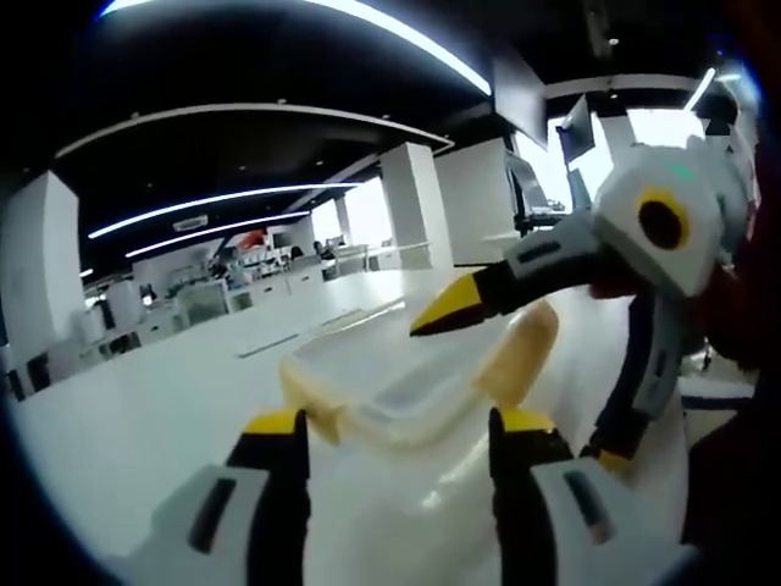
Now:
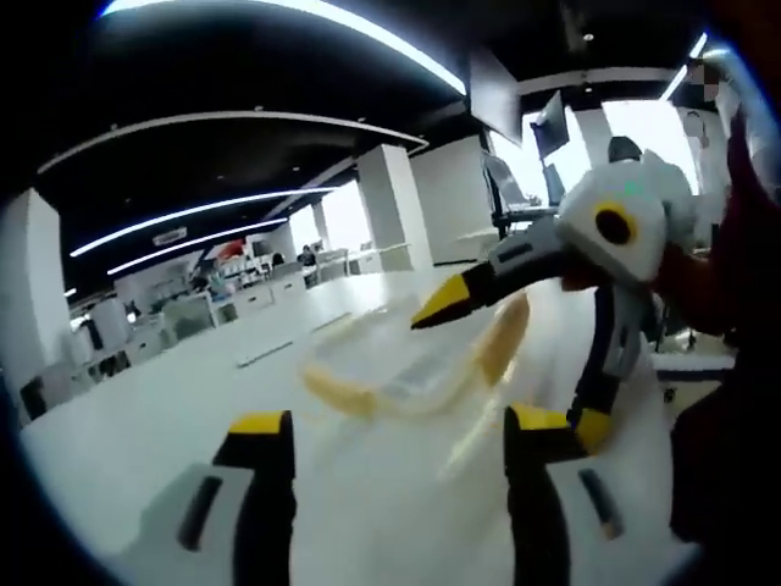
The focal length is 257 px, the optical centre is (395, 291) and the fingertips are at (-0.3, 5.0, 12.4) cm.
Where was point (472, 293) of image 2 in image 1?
[484, 298]
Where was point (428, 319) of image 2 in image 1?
[432, 325]
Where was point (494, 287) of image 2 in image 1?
[513, 293]
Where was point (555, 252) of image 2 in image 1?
[588, 253]
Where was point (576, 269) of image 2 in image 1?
[609, 277]
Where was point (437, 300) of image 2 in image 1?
[442, 305]
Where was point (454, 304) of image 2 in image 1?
[463, 310]
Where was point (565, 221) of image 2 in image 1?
[602, 214]
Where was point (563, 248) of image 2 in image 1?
[597, 249]
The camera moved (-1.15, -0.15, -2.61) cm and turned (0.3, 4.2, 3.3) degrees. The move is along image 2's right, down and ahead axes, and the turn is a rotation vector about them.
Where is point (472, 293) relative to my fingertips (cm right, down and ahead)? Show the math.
In image 1: (484, 298)
Lens distortion: small
Corrected for the turn = (484, 298) rotated by (-0.3, -4.2, -3.3) degrees = (464, 295)
Shift in x = 464 − 472 = -8 px, too small to triangulate
Depth by eye ≈ 16.8 cm
Right of the camera ≈ 5.2 cm
Down from the camera ≈ 0.2 cm
From the fingertips = (right, down, depth) − fingertips = (5.2, 0.2, 16.8) − (-0.3, 5.0, 12.4) = (5.5, -4.8, 4.4) cm
Between the fingers? no
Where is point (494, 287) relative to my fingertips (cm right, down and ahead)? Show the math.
In image 1: (513, 293)
Lens distortion: small
Corrected for the turn = (513, 293) rotated by (-0.3, -4.2, -3.3) degrees = (491, 288)
Shift in x = 491 − 494 = -3 px, too small to triangulate
Depth by eye ≈ 16.5 cm
Right of the camera ≈ 6.8 cm
Down from the camera ≈ -0.3 cm
From the fingertips = (right, down, depth) − fingertips = (6.8, -0.3, 16.5) − (-0.3, 5.0, 12.4) = (7.1, -5.3, 4.1) cm
Between the fingers? no
